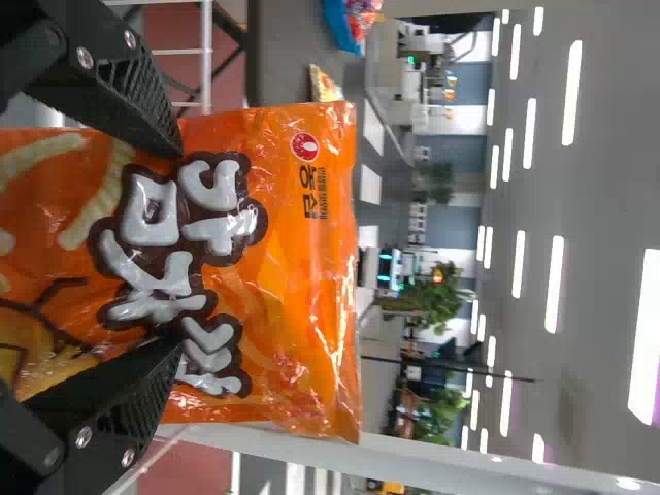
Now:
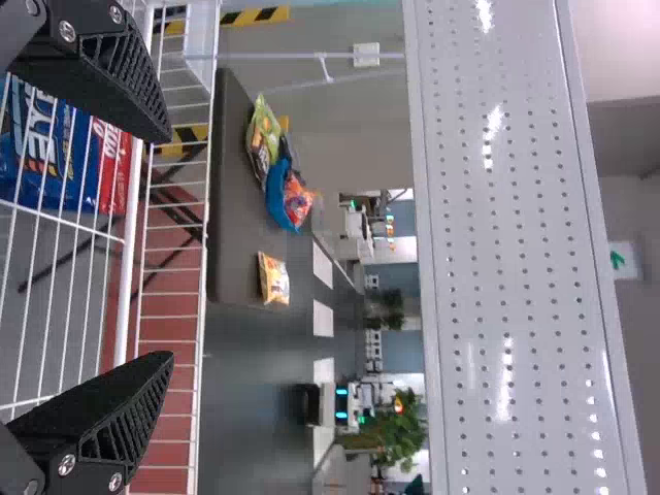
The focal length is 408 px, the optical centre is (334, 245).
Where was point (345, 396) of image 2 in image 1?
[390, 260]
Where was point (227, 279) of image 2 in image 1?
[272, 87]
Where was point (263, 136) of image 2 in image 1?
out of view
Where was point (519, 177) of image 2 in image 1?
out of view
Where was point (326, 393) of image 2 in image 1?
[370, 257]
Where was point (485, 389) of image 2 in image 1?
out of view
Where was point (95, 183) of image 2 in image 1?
out of view
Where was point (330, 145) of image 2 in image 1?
out of view
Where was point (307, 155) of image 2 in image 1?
out of view
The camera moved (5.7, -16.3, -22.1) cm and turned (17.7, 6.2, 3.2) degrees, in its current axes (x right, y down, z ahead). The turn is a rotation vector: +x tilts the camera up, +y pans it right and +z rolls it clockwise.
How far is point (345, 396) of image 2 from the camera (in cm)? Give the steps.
In image 1: (390, 260)
Lens distortion: small
With the camera's turn undone = (390, 260) rotated by (-17.7, -6.2, -3.2) degrees = (352, 389)
Shift in x = 352 - 345 = 7 px, too small to triangulate
Estimated depth ~ 494.7 cm
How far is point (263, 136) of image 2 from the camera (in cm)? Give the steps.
In image 1: out of view, so can't triangulate
Estimated depth ~ 150.0 cm
